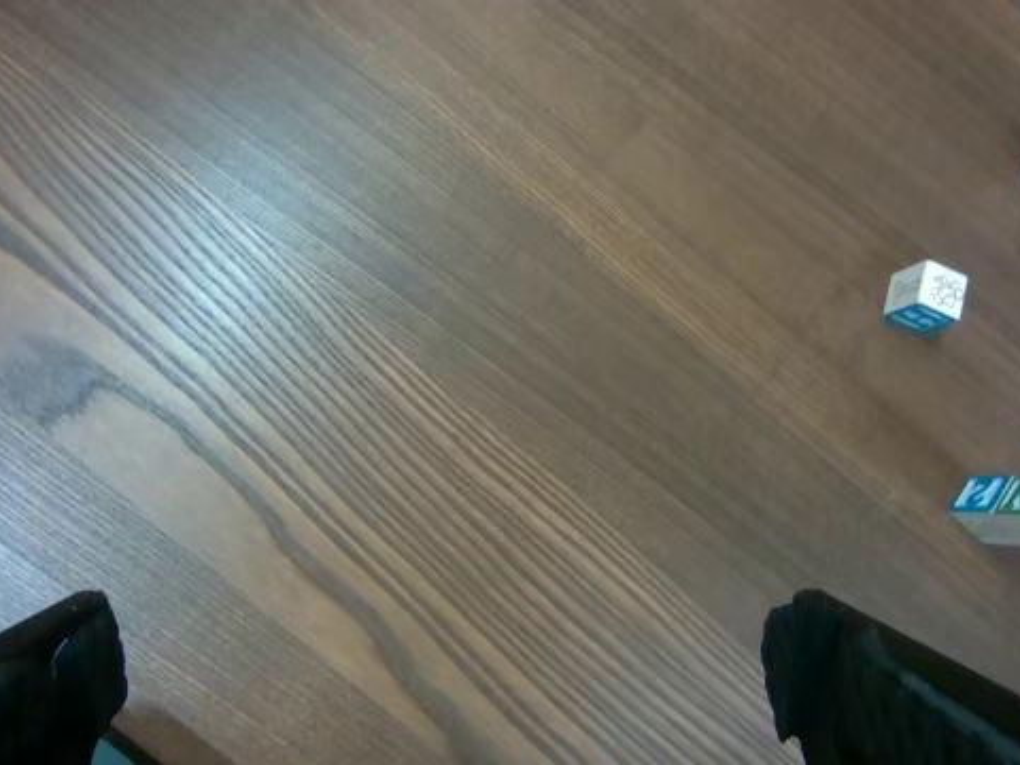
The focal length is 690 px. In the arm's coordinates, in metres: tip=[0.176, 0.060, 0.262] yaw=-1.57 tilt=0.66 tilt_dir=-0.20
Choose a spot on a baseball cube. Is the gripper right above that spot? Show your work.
Baseball cube: pixel (927, 290)
Going straight down, the gripper lands at: (370, 542)
Offset right in the picture ≈ 0.330 m
Offset up in the picture ≈ 0.151 m
Picture right, in the arm's axes = (cos(yaw), sin(yaw)) = (cos(-1.57), sin(-1.57)) = (0.001, -1.000)
Picture up, in the arm's axes = (-sin(yaw), cos(yaw)) = (1.000, 0.001)
Move = offset right × picture right + offset up × picture up = 0.330 × (0.001, -1.000) + 0.151 × (1.000, 0.001) = (0.151, -0.330) m
New position = tip + move = (0.176, 0.060) + (0.151, -0.330) = (0.327, -0.270) m
Length of the move = √(0.151² + (-0.330)²) = 0.363 m
Lined up (within 0.02 m)? 0.363 ≥ 0.02, so no
